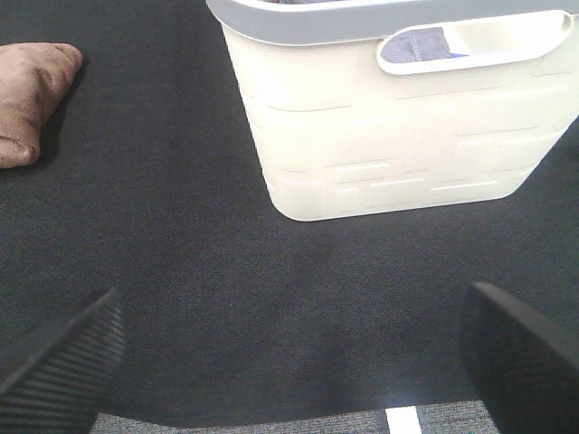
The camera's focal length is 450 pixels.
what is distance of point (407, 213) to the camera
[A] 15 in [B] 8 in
[A] 15 in

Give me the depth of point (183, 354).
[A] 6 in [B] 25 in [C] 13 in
[C] 13 in

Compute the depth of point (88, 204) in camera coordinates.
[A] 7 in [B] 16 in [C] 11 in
[B] 16 in

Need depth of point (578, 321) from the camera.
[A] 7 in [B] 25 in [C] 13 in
[C] 13 in

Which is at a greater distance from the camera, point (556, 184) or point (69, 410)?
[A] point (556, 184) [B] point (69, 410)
[A] point (556, 184)

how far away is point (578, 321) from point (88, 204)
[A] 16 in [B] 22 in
[A] 16 in

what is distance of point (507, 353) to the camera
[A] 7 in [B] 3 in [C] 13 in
[B] 3 in

